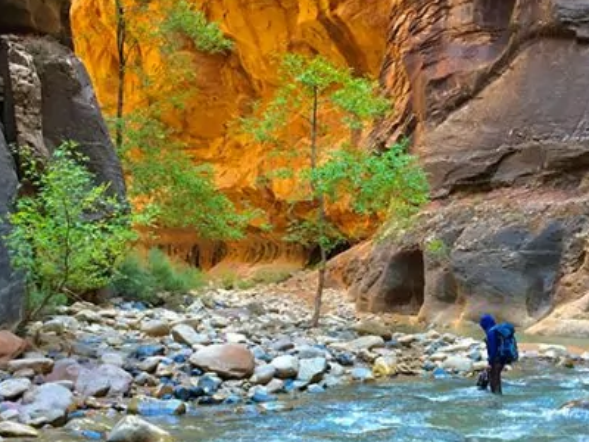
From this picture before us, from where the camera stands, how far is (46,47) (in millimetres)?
18182

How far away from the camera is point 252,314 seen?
21207mm

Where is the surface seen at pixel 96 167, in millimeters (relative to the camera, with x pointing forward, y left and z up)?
(19180, 4479, 1227)

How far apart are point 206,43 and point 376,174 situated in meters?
11.0

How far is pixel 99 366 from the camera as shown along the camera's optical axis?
10.7m

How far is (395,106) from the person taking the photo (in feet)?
114

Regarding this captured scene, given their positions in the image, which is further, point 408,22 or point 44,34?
point 408,22

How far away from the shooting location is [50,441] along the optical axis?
770 centimetres

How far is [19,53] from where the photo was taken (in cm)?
1647

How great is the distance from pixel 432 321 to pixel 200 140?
95.6ft

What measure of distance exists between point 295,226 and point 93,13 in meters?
32.5

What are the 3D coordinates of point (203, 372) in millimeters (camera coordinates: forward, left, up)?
(11108, 1203, -2039)

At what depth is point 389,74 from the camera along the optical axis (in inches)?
1425

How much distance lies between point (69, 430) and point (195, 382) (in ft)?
8.92

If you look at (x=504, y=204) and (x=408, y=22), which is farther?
(x=408, y=22)

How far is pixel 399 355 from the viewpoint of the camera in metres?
14.5

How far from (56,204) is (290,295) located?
22960 millimetres

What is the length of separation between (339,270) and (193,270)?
7.67 meters

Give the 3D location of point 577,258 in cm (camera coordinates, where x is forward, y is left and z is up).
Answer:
(2190, -795, -106)

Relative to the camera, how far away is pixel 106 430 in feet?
26.6

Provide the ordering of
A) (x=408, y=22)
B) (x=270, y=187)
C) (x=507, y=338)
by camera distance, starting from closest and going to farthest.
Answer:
(x=507, y=338) < (x=408, y=22) < (x=270, y=187)

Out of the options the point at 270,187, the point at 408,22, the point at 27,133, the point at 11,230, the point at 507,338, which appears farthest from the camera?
the point at 270,187
